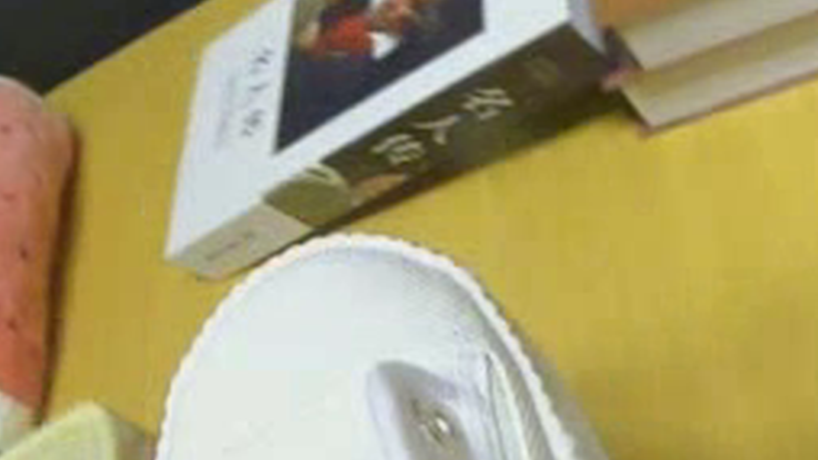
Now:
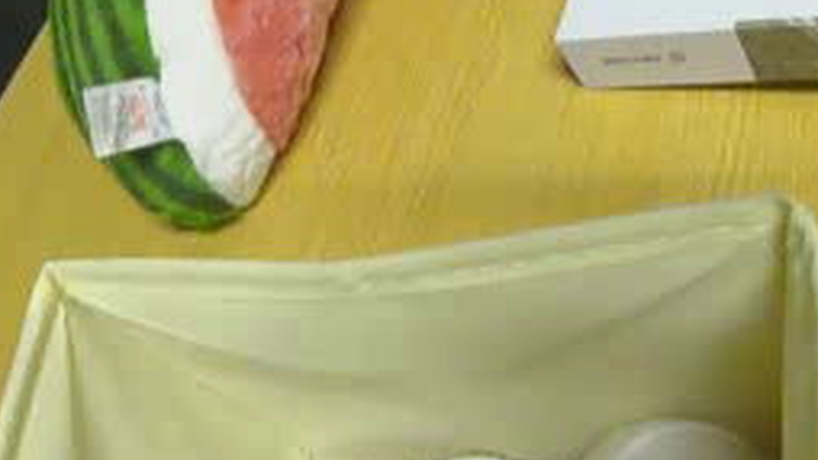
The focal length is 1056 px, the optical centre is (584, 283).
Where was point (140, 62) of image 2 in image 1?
out of view
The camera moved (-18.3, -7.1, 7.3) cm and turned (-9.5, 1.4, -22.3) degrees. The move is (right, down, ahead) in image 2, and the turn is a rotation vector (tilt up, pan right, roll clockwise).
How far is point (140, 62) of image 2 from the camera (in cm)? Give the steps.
Match in image 1: out of view, so can't triangulate
Depth ≈ 41.9 cm
